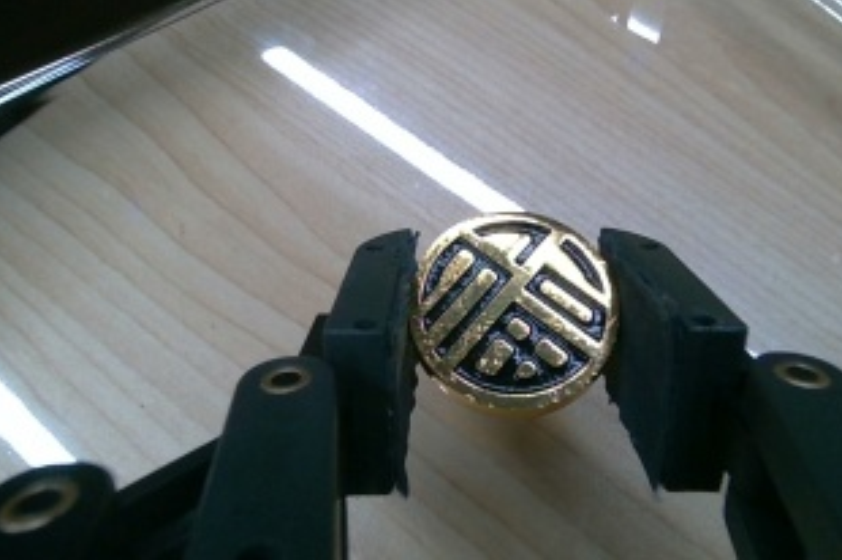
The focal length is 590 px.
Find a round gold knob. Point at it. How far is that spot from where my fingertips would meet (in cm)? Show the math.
Where the fingertips would meet: pixel (502, 268), depth ~ 11.2 cm
Round gold knob: pixel (514, 308), depth ~ 9.0 cm
Forward = object depth - fingertip depth = 9.0 - 11.2 = -2.2 cm
Right of the fingertips ~ 0.0 cm
Down from the fingertips ~ 0.5 cm
Distance = sqrt(forward**2 + right**2 + down**2) = sqrt((-2.2)**2 + 0.0**2 + 0.5**2) = 2.3 cm
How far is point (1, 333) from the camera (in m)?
0.139
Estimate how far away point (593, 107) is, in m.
0.160
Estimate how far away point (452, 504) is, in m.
0.121
